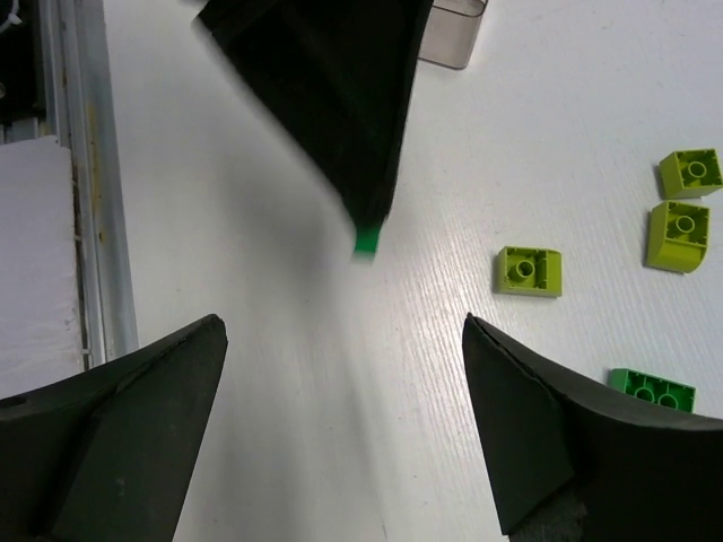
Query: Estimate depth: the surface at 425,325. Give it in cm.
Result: 33.6
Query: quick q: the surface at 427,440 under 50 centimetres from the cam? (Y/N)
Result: Y
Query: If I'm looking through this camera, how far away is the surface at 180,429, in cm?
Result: 11.4
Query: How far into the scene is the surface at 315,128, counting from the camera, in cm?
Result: 15.1
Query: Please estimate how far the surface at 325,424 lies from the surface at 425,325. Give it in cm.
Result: 10.3
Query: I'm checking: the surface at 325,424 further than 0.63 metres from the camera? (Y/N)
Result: N
